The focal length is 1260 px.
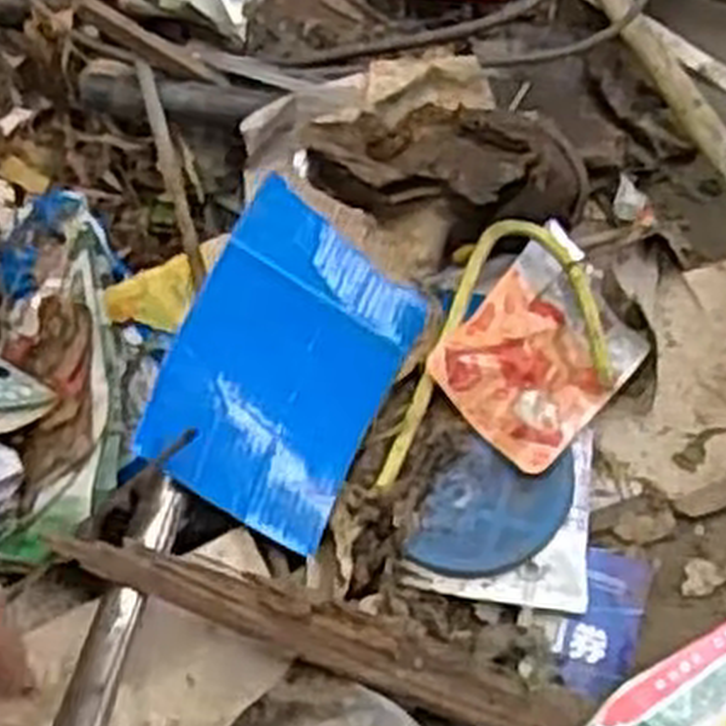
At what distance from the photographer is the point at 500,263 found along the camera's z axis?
0.597 metres

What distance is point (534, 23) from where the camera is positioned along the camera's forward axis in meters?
0.702

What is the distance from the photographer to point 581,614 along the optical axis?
541 millimetres

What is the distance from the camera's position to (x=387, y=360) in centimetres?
54.3

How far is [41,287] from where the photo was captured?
559 millimetres

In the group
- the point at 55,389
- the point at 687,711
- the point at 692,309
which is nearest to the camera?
the point at 687,711

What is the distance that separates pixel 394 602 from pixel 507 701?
0.212 feet

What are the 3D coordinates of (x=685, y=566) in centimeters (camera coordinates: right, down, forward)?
(14.1, 8.8, 55.7)

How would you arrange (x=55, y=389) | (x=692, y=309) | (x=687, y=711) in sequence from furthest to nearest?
(x=692, y=309) → (x=55, y=389) → (x=687, y=711)

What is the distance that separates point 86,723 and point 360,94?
0.937 feet

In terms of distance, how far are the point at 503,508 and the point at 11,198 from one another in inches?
11.57

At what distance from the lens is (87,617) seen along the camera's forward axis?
508 mm

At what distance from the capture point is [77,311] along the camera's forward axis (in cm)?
53.4

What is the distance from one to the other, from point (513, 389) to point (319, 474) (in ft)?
0.323

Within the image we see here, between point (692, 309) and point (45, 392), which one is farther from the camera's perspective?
point (692, 309)

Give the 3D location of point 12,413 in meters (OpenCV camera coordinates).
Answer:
(-0.144, 0.021, 0.520)

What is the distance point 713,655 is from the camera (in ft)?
1.613

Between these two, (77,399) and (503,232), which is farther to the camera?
(503,232)

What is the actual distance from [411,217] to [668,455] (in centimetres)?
16.0

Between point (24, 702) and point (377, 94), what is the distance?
29.4 centimetres

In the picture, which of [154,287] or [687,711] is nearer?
[687,711]

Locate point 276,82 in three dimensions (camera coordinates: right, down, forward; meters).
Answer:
(-0.040, -0.131, 0.581)

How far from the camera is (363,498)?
0.537m
